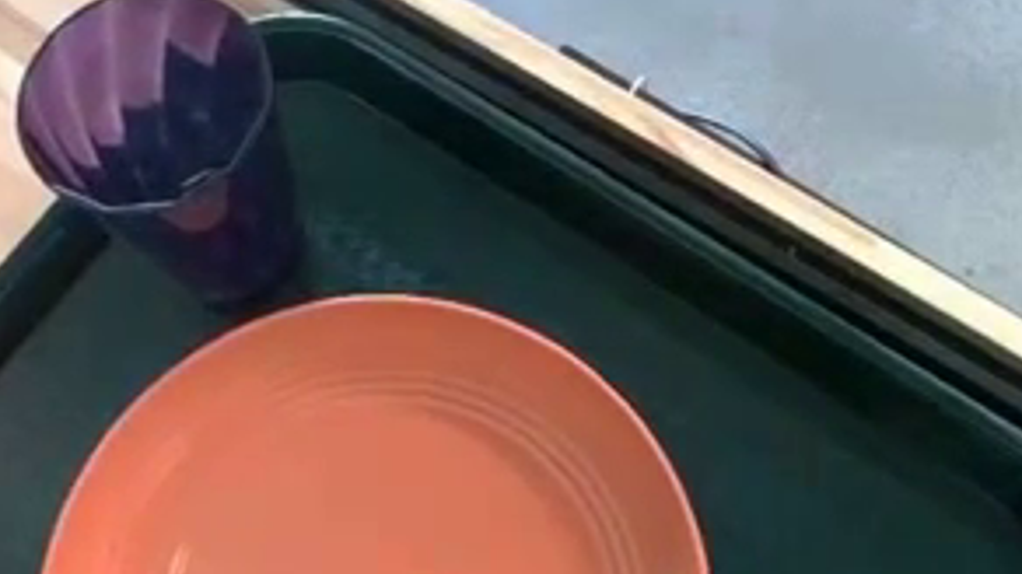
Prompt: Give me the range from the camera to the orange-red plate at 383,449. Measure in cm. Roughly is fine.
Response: Approx. 46 cm

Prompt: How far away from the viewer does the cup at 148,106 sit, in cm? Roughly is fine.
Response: Approx. 44 cm

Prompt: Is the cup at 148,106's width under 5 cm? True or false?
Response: False

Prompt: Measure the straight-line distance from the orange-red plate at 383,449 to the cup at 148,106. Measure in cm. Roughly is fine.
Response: Approx. 16 cm

